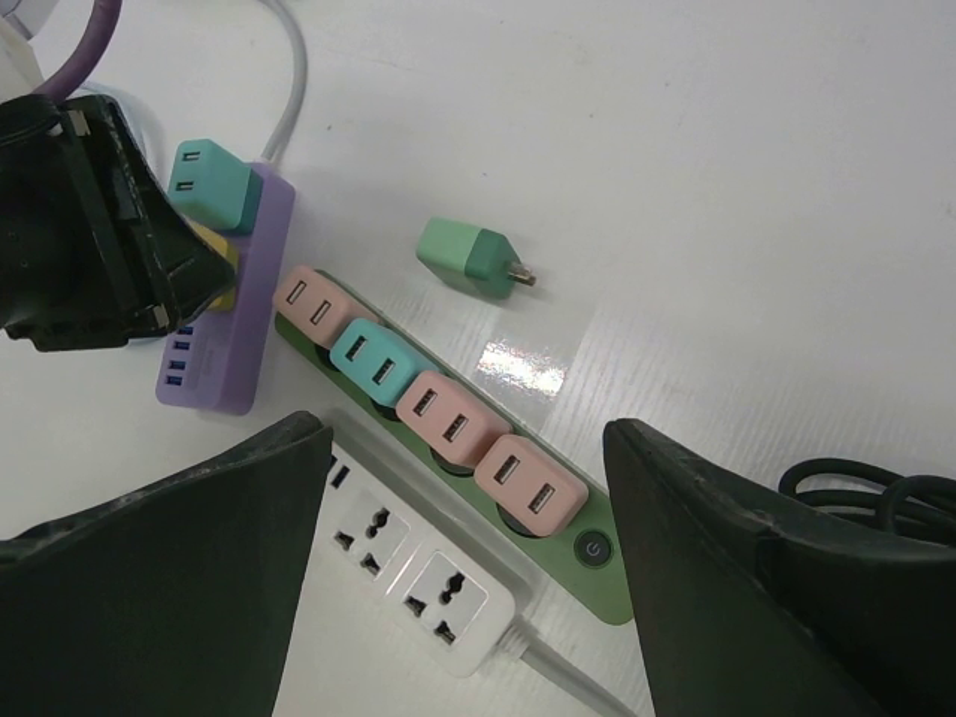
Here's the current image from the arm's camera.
If this image were projected onto a see-through screen, is the yellow plug at [217, 242] on the right or left for viewers behind the screen?
right
Which side should I shove the yellow plug at [217, 242] from, left or right, so it slides out of the frame across the more distant side edge?
left
